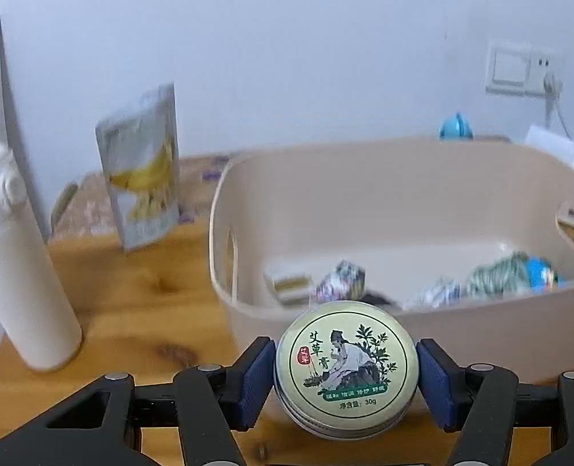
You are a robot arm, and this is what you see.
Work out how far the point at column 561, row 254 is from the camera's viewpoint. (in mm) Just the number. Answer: 326
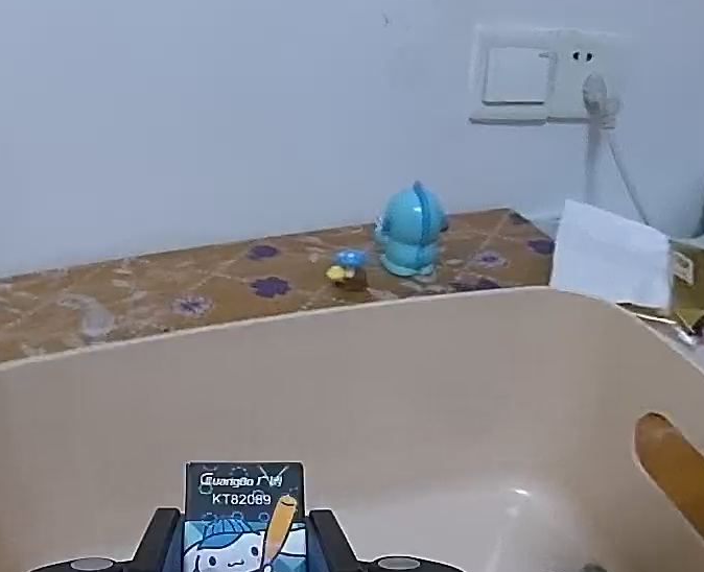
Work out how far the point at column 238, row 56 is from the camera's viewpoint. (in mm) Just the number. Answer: 564
